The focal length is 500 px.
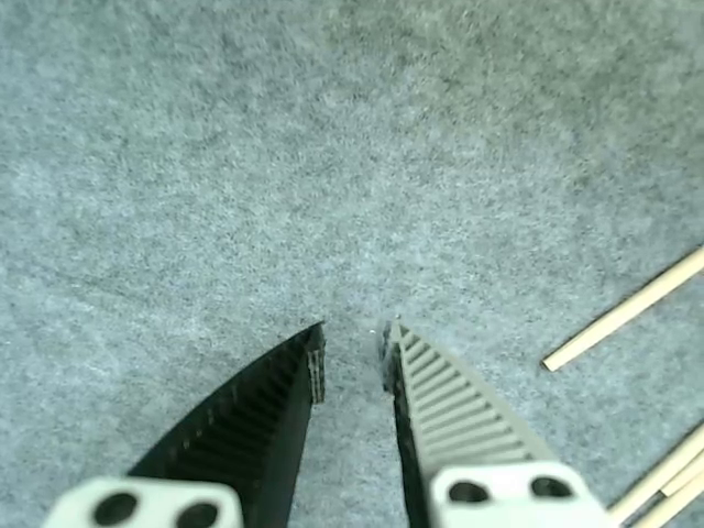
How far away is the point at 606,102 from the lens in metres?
0.14

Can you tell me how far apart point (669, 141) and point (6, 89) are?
19.1 centimetres

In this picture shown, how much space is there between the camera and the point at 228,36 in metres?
0.14

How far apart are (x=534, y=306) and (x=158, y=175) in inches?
4.84

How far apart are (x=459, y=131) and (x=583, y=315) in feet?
0.24

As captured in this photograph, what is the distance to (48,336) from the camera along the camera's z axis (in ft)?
0.53

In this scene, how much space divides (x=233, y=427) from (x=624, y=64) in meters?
0.14

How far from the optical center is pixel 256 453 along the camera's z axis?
8.7cm

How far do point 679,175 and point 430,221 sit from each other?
0.08 metres

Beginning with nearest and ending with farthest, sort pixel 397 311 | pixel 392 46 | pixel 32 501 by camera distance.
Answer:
pixel 392 46 < pixel 397 311 < pixel 32 501

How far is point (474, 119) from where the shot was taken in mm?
143

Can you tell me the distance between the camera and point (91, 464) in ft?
0.58

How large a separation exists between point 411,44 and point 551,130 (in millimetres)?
47

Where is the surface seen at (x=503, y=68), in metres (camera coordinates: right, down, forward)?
(0.042, -0.055, 0.140)

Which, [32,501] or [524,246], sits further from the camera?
[32,501]

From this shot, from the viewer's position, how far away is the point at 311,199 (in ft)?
0.49

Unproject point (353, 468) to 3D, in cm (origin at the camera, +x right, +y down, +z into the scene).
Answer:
(0.1, 7.3, 17.9)

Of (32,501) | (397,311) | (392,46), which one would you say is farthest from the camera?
(32,501)

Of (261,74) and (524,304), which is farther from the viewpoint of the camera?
(524,304)

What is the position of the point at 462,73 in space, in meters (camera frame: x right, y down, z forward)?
(0.031, -0.054, 0.140)

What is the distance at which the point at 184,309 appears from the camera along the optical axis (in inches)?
6.28

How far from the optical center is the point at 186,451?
0.09 metres
